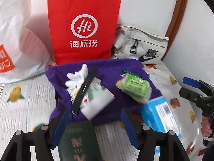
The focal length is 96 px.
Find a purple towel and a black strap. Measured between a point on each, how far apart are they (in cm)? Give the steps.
Purple towel: at (109, 69), depth ≈ 37.1 cm
Black strap: at (84, 89), depth ≈ 23.6 cm
Offset across the image ≈ 10.9 cm
Depth offset = 37.1 - 23.6 = 13.5 cm
Distance = √(offset across the image² + depth offset²) = √(10.9² + 13.5²) = 17.4 cm
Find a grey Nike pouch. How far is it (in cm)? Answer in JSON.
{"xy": [142, 43], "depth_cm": 35.2}
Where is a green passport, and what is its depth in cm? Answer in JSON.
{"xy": [79, 147], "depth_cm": 14.5}
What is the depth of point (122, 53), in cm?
39.5
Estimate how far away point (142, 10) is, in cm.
34.7
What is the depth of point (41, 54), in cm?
28.0
